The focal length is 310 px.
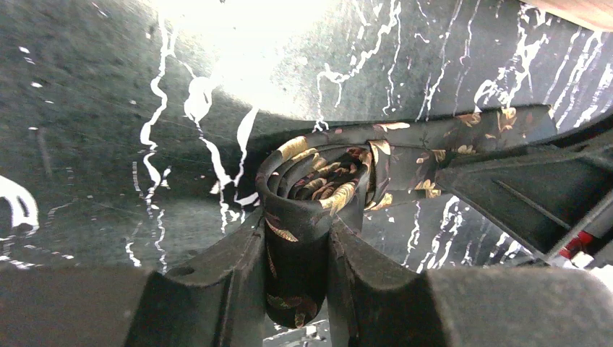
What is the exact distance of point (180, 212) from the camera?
0.168 metres

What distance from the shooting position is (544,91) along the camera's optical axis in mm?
284

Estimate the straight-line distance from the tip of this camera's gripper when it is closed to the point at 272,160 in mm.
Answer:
28

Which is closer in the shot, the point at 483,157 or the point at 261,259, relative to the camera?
the point at 261,259

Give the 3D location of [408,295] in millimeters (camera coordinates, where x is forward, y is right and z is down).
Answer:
(39, 14, 15)

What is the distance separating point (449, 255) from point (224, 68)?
0.299 metres

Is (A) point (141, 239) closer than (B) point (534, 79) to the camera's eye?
Yes

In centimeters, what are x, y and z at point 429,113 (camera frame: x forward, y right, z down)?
(22.5, 9.3, -4.5)

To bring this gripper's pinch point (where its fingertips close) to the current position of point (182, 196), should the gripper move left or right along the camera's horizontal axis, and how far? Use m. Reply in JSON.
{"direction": "left", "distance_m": 0.060}

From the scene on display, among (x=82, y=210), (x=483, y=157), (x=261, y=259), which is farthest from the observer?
(x=483, y=157)

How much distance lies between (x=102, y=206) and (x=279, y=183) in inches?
3.38

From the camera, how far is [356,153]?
181mm

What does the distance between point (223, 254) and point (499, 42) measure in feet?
0.823

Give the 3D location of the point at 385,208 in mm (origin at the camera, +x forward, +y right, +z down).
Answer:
(247, 67, 25)

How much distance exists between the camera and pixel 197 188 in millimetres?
167

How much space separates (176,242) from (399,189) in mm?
155

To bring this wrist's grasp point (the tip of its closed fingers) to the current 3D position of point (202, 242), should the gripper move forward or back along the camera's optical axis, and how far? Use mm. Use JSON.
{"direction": "forward", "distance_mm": 33}

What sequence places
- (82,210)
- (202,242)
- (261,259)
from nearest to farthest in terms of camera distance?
1. (261,259)
2. (82,210)
3. (202,242)

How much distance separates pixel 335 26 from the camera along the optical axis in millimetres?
165

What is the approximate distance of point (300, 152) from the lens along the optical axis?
16.7cm

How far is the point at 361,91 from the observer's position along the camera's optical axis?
0.190 m

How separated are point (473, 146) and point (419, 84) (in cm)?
8.8

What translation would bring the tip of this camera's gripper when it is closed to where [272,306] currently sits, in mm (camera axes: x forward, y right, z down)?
(-21, -9, 36)

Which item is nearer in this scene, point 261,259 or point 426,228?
point 261,259

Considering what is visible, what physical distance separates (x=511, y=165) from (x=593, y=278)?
18.7 cm

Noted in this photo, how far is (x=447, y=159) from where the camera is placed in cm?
24.5

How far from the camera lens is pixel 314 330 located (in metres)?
0.275
